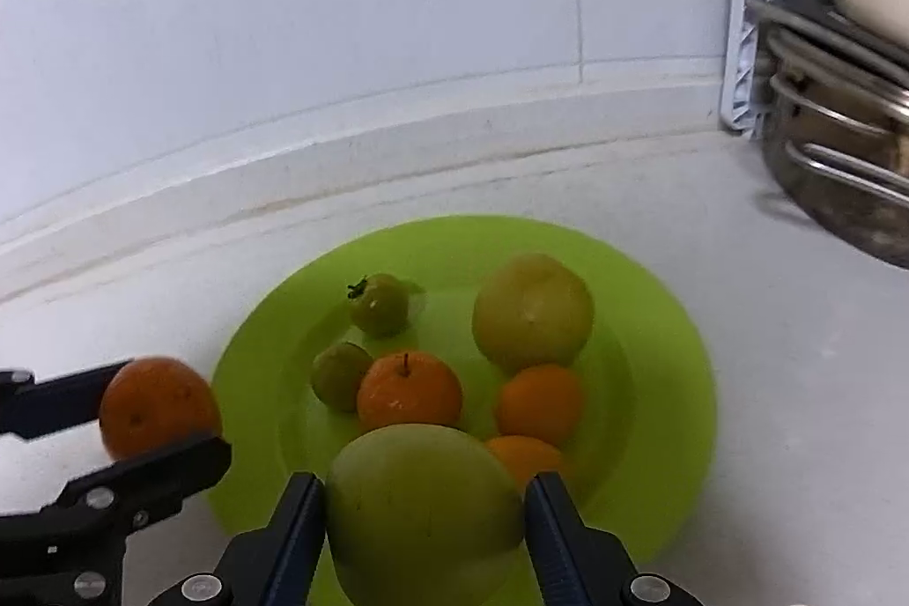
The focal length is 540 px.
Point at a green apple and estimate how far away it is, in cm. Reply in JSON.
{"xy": [424, 509], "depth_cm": 9.7}
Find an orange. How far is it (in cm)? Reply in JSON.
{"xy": [154, 402], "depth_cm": 14.5}
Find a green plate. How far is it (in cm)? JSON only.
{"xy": [639, 454], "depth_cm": 19.0}
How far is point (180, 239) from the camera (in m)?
0.371
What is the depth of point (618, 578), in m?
0.076
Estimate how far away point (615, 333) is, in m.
0.234
